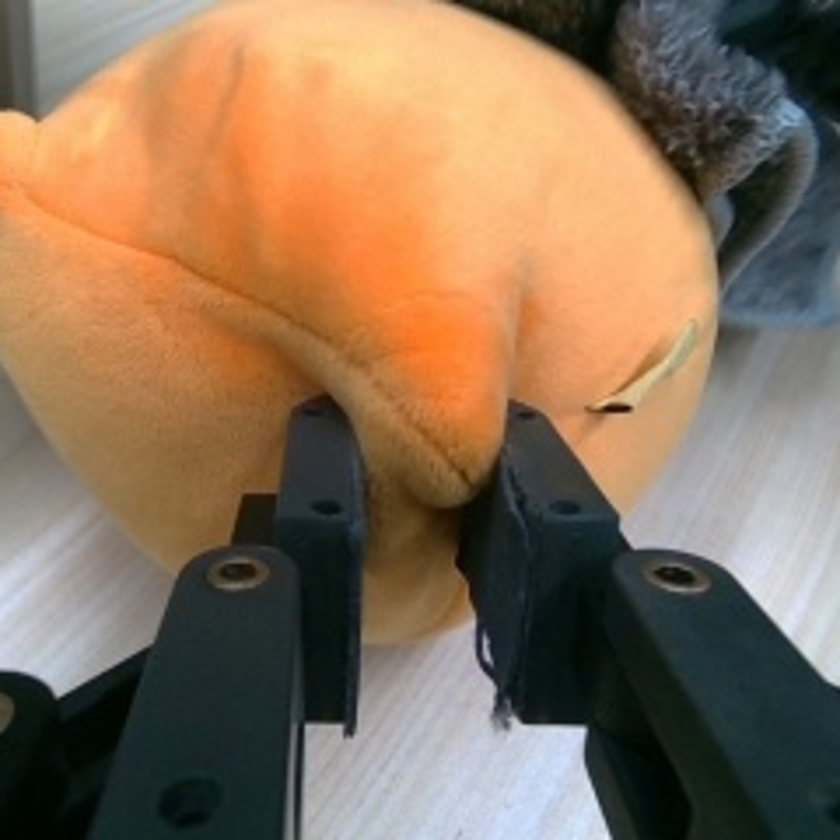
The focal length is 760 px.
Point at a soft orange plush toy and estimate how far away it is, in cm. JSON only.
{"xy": [344, 204], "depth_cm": 11.6}
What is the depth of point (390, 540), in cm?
9.8
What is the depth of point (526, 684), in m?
0.082
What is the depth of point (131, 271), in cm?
11.3
